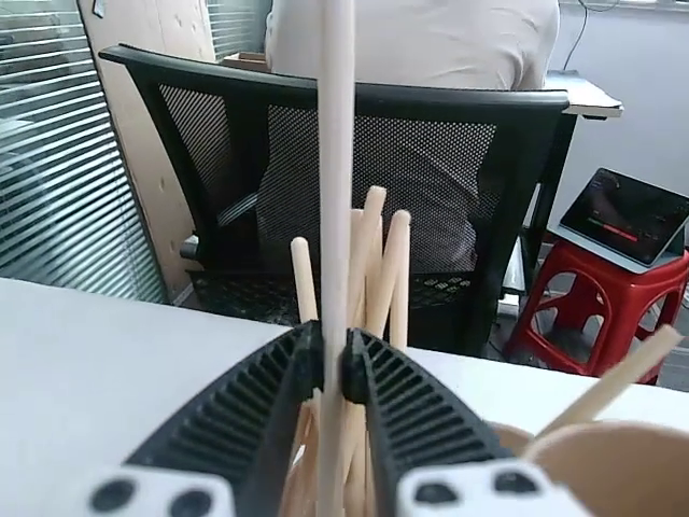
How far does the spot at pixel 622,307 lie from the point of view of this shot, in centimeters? I'd estimate 115.9 cm.
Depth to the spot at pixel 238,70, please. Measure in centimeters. Approximately 48.7 cm.
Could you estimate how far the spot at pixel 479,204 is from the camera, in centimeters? The spot at pixel 479,204 sits about 57.1 cm away.
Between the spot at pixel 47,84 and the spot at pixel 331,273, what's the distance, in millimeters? Estimated: 965 mm.
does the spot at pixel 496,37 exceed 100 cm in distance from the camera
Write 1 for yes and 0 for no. 0
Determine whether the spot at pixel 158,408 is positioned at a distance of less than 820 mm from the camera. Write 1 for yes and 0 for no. 1
